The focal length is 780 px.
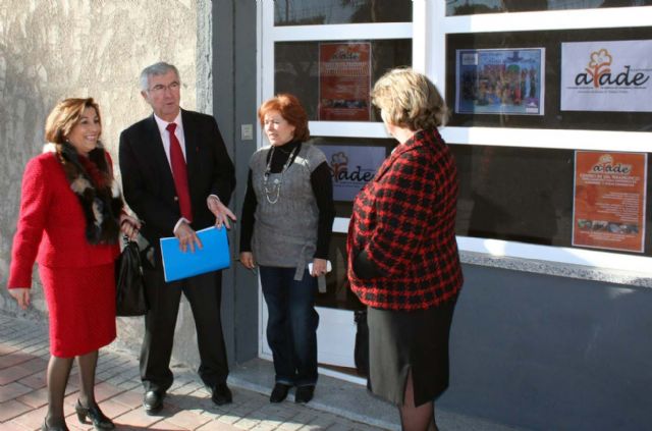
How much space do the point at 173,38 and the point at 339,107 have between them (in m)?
1.19

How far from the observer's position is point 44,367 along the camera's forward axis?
5410 millimetres

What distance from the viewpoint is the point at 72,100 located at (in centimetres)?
413

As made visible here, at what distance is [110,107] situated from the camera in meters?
5.60

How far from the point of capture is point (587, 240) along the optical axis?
412cm

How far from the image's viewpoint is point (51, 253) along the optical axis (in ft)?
13.3

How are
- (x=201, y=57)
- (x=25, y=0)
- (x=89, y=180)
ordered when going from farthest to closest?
(x=25, y=0) > (x=201, y=57) > (x=89, y=180)

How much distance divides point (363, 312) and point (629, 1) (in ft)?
6.67

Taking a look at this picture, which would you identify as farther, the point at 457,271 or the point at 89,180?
the point at 89,180

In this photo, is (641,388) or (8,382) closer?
(641,388)

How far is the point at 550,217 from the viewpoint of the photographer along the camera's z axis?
423cm

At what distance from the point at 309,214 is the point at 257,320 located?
4.12 ft

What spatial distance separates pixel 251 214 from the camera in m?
4.67

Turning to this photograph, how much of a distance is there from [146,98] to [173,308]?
4.12 ft

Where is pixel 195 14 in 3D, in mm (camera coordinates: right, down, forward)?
(-837, -1284, 4984)

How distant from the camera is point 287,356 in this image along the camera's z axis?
476 centimetres

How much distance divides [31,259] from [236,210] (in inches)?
61.1

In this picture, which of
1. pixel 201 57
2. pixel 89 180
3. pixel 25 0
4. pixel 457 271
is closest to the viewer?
pixel 457 271

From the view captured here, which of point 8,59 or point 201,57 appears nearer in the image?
point 201,57

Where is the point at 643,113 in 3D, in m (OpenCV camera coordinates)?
(1.58, -0.51, 3.89)

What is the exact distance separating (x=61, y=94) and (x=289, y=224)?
2.54 metres

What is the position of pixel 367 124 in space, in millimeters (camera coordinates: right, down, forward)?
(262, -575, 4941)

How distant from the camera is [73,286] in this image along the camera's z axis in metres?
4.11
